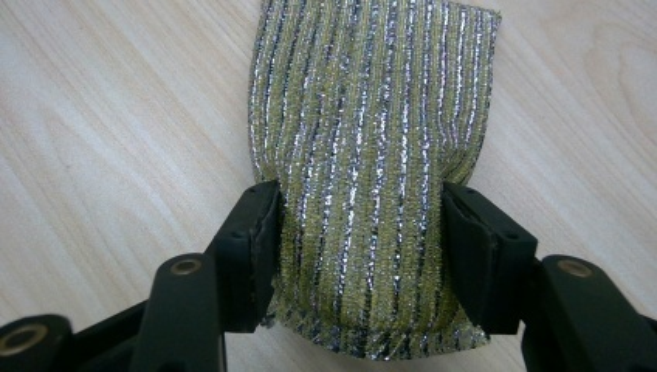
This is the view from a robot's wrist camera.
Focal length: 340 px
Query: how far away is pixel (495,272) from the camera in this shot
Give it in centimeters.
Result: Approximately 7.0 cm.
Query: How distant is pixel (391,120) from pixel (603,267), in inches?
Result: Approximately 4.0 in.
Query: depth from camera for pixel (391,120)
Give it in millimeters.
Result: Approximately 95 mm.
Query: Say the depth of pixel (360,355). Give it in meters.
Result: Approximately 0.088 m.
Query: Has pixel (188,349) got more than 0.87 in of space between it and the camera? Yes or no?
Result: Yes.
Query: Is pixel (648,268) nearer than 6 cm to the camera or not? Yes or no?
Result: No.
